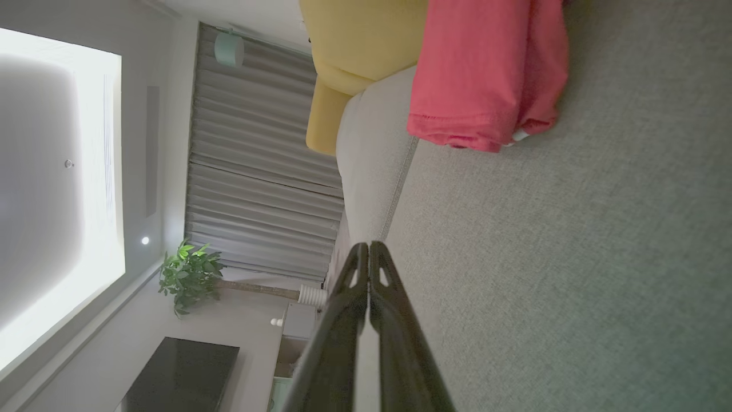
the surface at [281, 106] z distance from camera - 3.33 m
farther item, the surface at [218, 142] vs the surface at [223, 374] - the surface at [218, 142]
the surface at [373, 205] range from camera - 0.66 m
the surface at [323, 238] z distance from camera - 4.04 m
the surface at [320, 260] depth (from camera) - 4.16 m
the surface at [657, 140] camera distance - 0.11 m
